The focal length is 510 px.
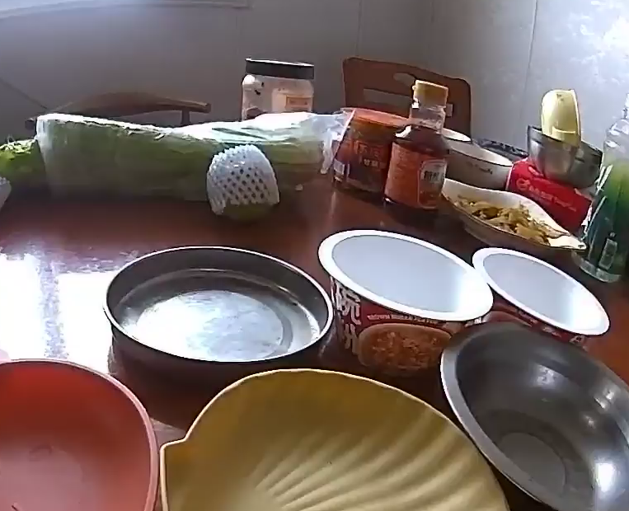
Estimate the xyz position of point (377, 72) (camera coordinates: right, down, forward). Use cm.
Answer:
(20.6, -53.8, 141.1)

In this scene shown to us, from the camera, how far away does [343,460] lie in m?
0.221

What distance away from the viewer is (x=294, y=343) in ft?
0.999

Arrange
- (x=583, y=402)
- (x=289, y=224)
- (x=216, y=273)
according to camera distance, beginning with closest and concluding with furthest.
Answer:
(x=583, y=402), (x=216, y=273), (x=289, y=224)

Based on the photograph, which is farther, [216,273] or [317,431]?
[216,273]

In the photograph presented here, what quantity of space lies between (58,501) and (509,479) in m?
0.188

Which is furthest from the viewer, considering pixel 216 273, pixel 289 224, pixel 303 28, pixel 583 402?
pixel 303 28

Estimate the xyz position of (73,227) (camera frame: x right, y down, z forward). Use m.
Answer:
(-0.209, -0.032, 0.416)

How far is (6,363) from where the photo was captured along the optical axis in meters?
0.202

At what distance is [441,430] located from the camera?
0.722ft

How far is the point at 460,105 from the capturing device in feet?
4.905

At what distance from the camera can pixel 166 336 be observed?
11.45 inches

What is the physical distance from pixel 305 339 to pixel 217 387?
0.075 meters

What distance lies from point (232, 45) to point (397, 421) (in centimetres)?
141.6

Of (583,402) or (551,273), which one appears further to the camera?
(551,273)

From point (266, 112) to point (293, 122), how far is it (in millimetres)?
160

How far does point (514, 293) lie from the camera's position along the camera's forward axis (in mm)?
385

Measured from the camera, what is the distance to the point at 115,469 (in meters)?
0.181

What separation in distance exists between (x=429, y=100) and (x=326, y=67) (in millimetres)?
1145

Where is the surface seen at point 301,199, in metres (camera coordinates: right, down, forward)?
(-0.013, -0.062, 0.554)

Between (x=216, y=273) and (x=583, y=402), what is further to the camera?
(x=216, y=273)

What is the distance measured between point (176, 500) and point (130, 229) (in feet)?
0.994

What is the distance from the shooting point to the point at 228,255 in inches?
14.21
